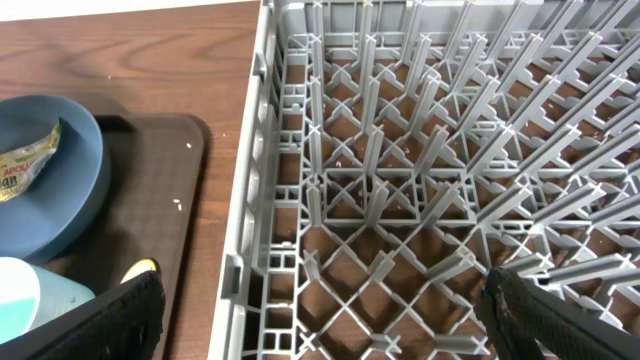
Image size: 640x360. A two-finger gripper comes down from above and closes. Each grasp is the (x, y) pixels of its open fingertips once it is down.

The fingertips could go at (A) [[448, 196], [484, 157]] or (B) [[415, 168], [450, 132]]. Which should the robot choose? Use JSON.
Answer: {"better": "B", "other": "misses"}

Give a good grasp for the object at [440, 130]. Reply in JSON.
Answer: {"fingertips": [[411, 133], [452, 165]]}

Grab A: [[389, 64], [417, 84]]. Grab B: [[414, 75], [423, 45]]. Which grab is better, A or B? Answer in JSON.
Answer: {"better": "B", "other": "misses"}

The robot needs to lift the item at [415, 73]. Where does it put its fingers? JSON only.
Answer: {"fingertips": [[403, 58], [434, 66]]}

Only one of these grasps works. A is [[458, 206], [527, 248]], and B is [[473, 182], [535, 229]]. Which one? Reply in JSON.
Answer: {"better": "B", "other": "misses"}

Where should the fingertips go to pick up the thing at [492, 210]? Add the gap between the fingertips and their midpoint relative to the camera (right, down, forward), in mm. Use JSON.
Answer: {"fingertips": [[472, 184], [539, 225]], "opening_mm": 59, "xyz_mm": [156, 22, 267]}

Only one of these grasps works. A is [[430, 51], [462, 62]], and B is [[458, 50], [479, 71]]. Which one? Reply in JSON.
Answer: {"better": "B", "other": "finger_hits_object"}

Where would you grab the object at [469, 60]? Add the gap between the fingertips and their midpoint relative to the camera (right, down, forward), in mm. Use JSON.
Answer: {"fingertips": [[453, 56], [486, 68]], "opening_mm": 35, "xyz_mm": [161, -122, 338]}

